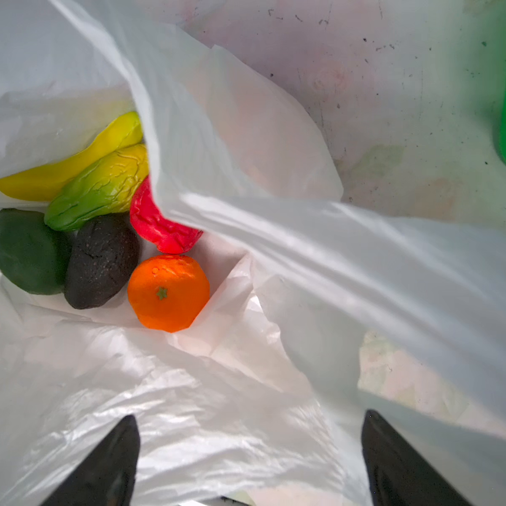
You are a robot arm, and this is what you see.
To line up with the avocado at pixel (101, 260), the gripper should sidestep left.
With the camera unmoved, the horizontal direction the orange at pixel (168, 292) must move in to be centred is right.
